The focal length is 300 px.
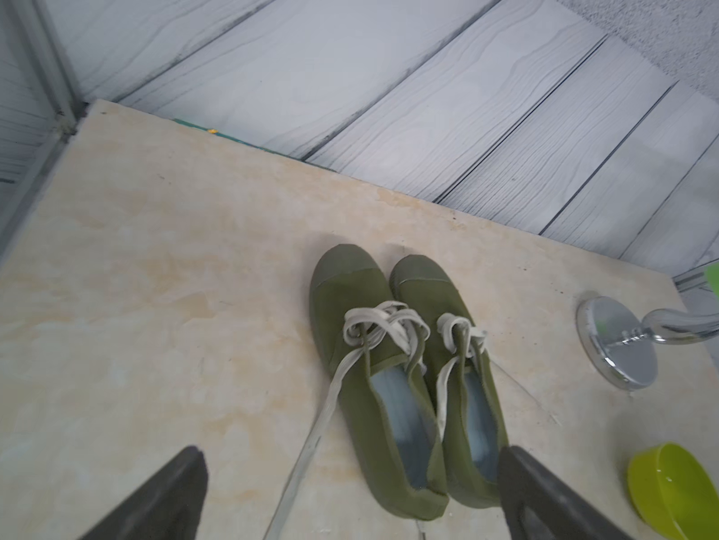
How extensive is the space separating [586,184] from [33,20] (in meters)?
0.734

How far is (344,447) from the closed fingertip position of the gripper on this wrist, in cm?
22.0

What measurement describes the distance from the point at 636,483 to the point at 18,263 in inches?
27.26

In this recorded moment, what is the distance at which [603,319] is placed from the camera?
516mm

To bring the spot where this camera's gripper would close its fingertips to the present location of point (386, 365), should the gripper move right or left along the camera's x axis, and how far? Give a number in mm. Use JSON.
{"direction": "right", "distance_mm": 29}

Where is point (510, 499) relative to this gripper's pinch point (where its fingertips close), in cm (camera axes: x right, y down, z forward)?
(4.8, 0.7, -0.7)

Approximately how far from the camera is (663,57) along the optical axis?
0.386 metres

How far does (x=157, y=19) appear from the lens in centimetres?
29.7

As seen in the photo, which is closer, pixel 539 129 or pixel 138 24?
pixel 138 24

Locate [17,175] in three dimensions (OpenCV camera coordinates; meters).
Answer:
(-0.374, -0.096, 0.310)

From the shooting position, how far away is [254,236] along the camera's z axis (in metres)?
0.347

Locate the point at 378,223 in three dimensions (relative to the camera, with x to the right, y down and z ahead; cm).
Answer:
(2.7, -6.0, 43.7)

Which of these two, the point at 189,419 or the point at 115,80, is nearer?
the point at 189,419

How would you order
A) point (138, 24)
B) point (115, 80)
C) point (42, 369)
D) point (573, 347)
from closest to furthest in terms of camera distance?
point (42, 369) → point (138, 24) → point (115, 80) → point (573, 347)

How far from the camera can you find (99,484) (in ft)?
0.670

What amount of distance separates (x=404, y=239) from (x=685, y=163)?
0.461 m

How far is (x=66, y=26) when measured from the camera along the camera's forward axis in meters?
0.295

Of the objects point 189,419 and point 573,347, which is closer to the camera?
point 189,419

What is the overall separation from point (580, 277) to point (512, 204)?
19.4cm

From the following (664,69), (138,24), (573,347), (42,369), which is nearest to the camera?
(42,369)

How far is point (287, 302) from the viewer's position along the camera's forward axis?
328mm

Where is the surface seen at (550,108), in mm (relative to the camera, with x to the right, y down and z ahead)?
(249, -198, 421)

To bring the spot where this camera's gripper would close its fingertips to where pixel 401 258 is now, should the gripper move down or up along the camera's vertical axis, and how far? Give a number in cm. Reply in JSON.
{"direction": "up", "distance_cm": 6.7}

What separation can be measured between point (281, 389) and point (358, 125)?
0.317 m

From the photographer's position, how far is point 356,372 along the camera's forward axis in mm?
269

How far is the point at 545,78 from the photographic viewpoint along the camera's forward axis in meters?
0.392

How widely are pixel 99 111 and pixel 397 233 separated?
390 millimetres
